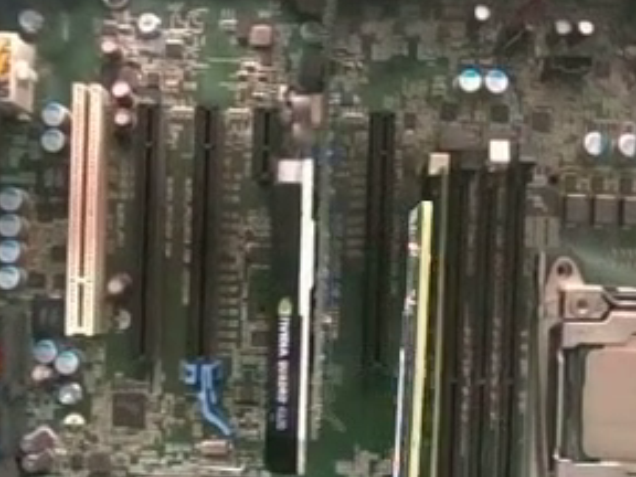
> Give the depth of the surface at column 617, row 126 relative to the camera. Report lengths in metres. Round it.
The surface at column 617, row 126 sits about 0.32 m away.
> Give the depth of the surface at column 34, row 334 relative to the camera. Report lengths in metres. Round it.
The surface at column 34, row 334 sits about 0.31 m away.
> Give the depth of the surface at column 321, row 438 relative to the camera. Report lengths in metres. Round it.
The surface at column 321, row 438 sits about 0.31 m away.
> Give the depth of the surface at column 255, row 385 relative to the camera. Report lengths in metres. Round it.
The surface at column 255, row 385 sits about 0.31 m away.
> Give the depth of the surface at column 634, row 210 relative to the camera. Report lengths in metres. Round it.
The surface at column 634, row 210 sits about 0.31 m away.
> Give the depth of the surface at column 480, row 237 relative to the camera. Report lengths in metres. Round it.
The surface at column 480, row 237 sits about 0.31 m away.
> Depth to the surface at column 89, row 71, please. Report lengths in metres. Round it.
Somewhere near 0.32 m.
